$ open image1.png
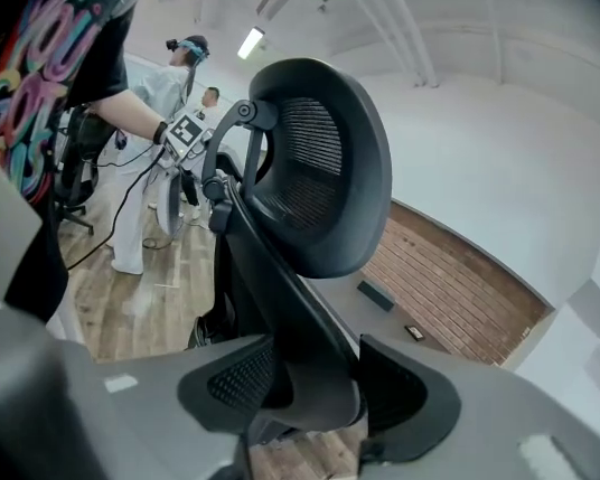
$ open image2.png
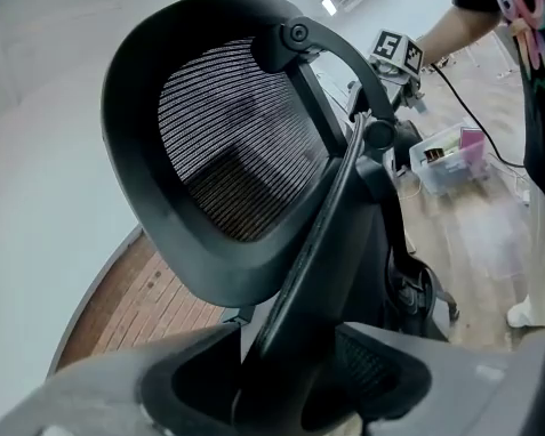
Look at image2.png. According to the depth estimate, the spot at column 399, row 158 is 139.6 centimetres from the camera.
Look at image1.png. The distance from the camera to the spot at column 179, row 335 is 83.7 centimetres.
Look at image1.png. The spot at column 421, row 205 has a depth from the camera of 106.9 centimetres.
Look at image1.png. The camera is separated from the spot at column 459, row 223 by 84.4 centimetres.
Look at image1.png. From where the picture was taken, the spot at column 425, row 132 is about 111.5 centimetres away.
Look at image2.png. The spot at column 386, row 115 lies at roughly 25.9 centimetres from the camera.
